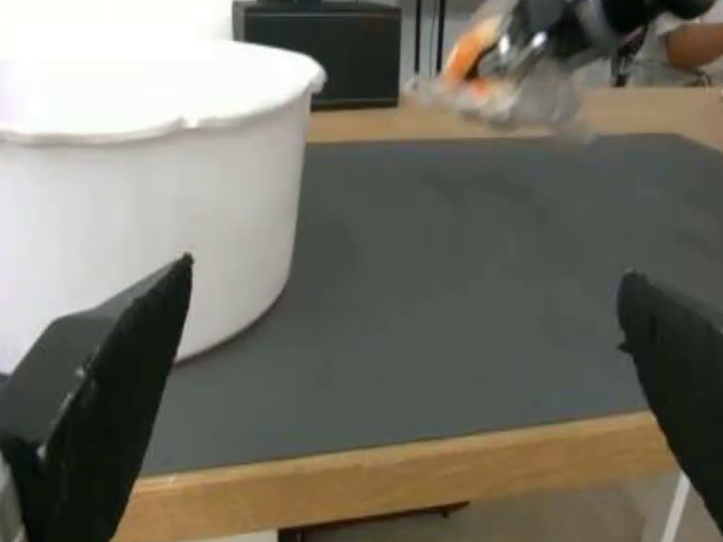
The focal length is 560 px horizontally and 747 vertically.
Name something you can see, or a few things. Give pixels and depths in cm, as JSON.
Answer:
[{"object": "dark mat", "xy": [454, 256], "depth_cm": 39.2}]

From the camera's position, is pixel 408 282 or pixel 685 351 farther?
pixel 408 282

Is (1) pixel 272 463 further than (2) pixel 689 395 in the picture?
Yes

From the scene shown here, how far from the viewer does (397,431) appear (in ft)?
0.835

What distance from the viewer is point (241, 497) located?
0.240 meters

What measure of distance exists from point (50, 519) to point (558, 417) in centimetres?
23.4

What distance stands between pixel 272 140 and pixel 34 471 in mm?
205

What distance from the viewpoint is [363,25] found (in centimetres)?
71.3

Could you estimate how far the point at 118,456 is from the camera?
0.318 feet

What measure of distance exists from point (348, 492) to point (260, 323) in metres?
0.099

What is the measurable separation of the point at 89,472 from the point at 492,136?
1.982 feet

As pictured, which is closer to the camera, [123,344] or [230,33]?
[123,344]

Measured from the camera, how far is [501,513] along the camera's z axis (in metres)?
1.295

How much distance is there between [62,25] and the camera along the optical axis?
776 millimetres

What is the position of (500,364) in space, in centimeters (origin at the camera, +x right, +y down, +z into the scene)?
(7.4, 3.7, 29.5)

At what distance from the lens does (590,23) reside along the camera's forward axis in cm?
40.5

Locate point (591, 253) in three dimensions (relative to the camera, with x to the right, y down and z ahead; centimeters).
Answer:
(16.7, -0.9, 40.2)

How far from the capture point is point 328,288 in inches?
13.81
